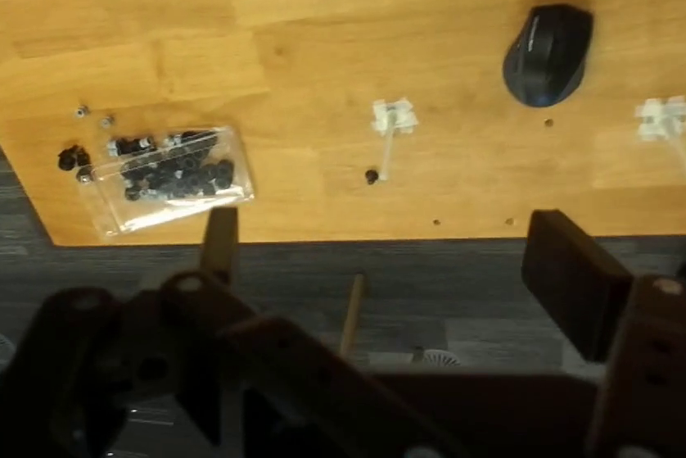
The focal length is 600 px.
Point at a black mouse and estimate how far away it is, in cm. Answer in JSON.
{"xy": [543, 70], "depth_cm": 54.6}
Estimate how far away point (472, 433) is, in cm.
8.3
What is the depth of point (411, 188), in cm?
69.5
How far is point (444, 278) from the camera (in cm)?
177.0
